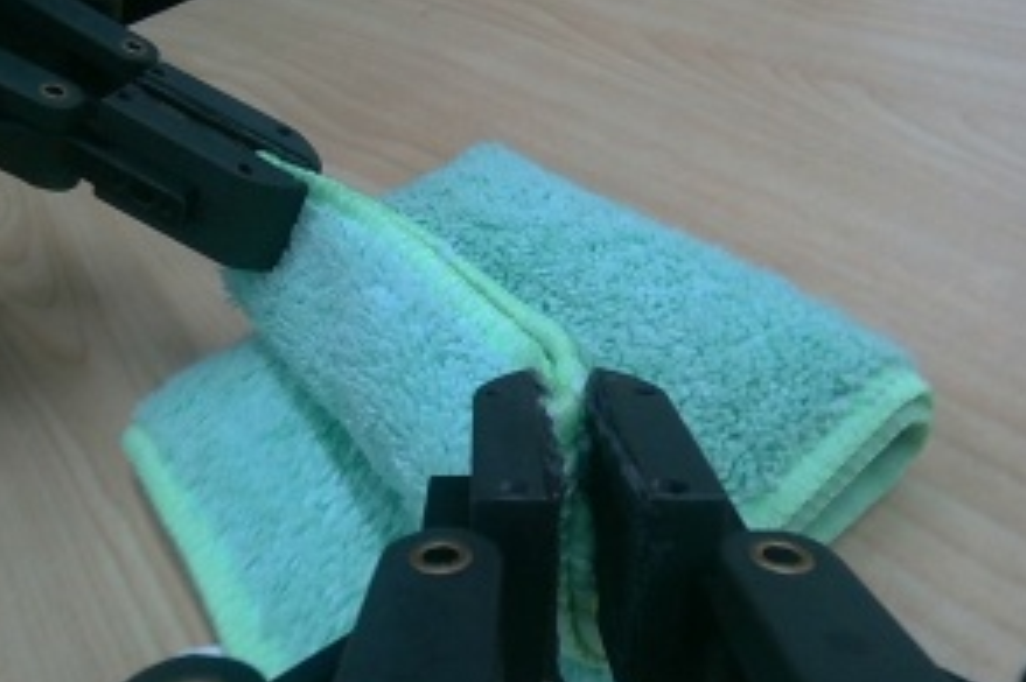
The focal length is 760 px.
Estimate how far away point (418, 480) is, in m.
0.11
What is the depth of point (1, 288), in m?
0.26
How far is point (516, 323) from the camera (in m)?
0.11
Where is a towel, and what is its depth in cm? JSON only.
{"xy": [456, 281], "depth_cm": 12.1}
